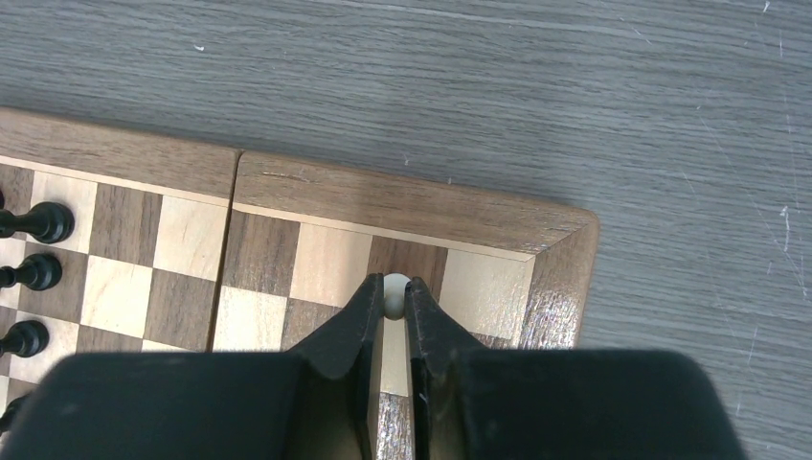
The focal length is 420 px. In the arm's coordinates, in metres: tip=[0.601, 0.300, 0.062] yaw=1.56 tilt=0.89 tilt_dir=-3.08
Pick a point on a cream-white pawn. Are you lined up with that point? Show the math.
Cream-white pawn: pixel (395, 280)
Where the gripper would land, going straight down: (392, 285)
Gap right in the picture ≈ 0.001 m
Gap up in the picture ≈ 0.002 m
Picture right, in the arm's axes = (cos(yaw), sin(yaw)) = (cos(1.56), sin(1.56)) = (0.011, 1.000)
Picture up, in the arm's axes = (-sin(yaw), cos(yaw)) = (-1.000, 0.011)
Move = gap right · picture right + gap up · picture up = 0.001 · (0.011, 1.000) + 0.002 · (-1.000, 0.011) = (-0.002, 0.001) m
New position = tip + move = (0.601, 0.300) + (-0.002, 0.001) = (0.599, 0.301) m
Distance to move = √((-0.002)² + 0.001²) = 0.002 m
Lined up (within 0.02 m)? 0.002 < 0.02, so yes
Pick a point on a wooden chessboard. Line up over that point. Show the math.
Wooden chessboard: pixel (323, 224)
Where the gripper would land, going straight down: (392, 285)
Gap right in the picture ≈ -0.029 m
Gap up in the picture ≈ 0.023 m
Picture right, in the arm's axes = (cos(yaw), sin(yaw)) = (cos(1.56), sin(1.56)) = (0.011, 1.000)
Picture up, in the arm's axes = (-sin(yaw), cos(yaw)) = (-1.000, 0.011)
Move = gap right · picture right + gap up · picture up = -0.029 · (0.011, 1.000) + 0.023 · (-1.000, 0.011) = (-0.023, -0.029) m
New position = tip + move = (0.601, 0.300) + (-0.023, -0.029) = (0.578, 0.271) m
Distance to move = √((-0.023)² + (-0.029)²) = 0.037 m
Lined up before the move (within 0.02 m)? 0.037 ≥ 0.02, so no
